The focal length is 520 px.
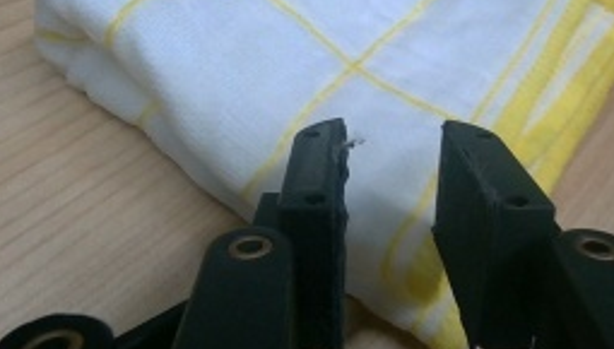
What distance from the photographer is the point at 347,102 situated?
0.427 ft

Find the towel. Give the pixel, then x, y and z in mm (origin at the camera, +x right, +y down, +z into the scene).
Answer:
[340,18], at (10, -44, 144)

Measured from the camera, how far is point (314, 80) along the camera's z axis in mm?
131

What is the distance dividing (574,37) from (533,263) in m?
0.11

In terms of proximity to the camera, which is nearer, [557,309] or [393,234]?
[557,309]

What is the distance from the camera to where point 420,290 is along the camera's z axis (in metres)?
0.10

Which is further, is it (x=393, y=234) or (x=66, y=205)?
(x=66, y=205)

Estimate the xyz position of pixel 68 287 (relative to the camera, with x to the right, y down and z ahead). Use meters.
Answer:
(-0.052, 0.025, 0.120)

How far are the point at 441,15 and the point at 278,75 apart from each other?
59 mm

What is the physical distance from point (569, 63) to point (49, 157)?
14.6cm

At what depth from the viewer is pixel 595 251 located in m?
0.07

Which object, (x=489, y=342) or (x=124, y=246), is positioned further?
(x=124, y=246)

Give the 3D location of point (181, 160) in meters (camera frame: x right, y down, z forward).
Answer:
(-0.031, -0.004, 0.134)

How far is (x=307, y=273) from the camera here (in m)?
0.08

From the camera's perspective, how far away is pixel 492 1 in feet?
0.51

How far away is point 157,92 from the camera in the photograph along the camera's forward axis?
124mm

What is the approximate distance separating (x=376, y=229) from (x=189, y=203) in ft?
0.18

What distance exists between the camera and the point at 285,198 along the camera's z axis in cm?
7.7
